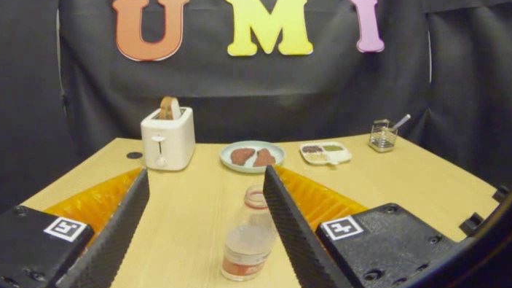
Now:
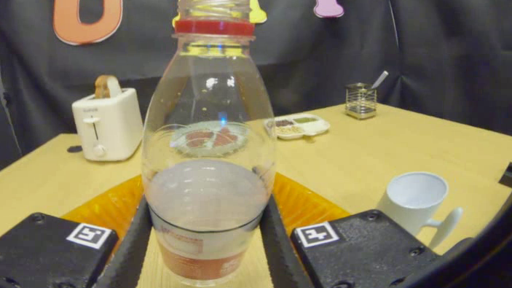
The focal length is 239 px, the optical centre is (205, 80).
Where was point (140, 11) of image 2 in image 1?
[199, 35]
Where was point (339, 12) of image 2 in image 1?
[380, 47]
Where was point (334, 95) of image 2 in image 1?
[362, 128]
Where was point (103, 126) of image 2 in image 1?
[166, 143]
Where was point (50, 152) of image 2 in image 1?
[111, 157]
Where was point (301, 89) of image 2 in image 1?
[335, 119]
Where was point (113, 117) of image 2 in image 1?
[176, 136]
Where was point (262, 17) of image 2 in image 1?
[309, 49]
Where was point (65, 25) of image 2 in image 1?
[128, 41]
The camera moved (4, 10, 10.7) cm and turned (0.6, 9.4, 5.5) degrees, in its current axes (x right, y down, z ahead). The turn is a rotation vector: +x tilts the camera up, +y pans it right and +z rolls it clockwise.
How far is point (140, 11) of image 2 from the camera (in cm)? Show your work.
Same point in image 1: (199, 35)
Lens distortion: too large to triangulate
Depth ≈ 79.8 cm
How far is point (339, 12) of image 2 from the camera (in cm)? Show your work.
Same point in image 1: (380, 47)
Lens distortion: too large to triangulate
Depth ≈ 89.6 cm
